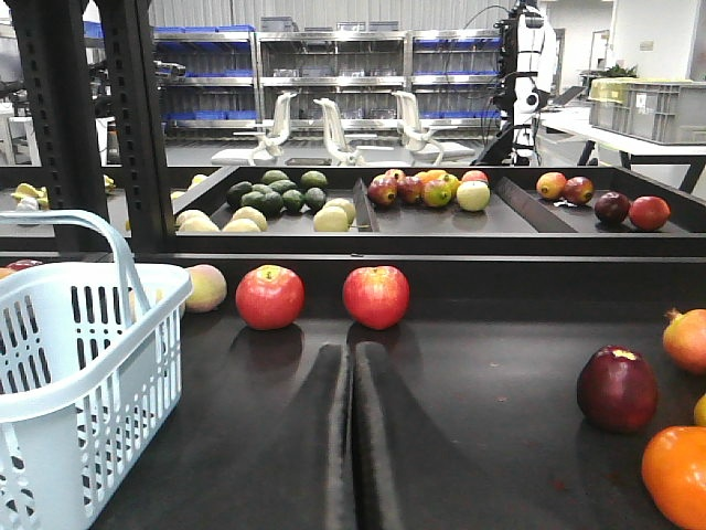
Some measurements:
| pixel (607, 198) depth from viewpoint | 1.277 meters |
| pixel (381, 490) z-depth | 0.067 meters |
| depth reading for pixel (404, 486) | 0.067 meters |
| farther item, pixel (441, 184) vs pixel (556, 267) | Pixel (441, 184) |
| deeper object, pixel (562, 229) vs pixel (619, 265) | Pixel (562, 229) |
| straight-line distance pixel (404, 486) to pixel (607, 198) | 1.353 meters |
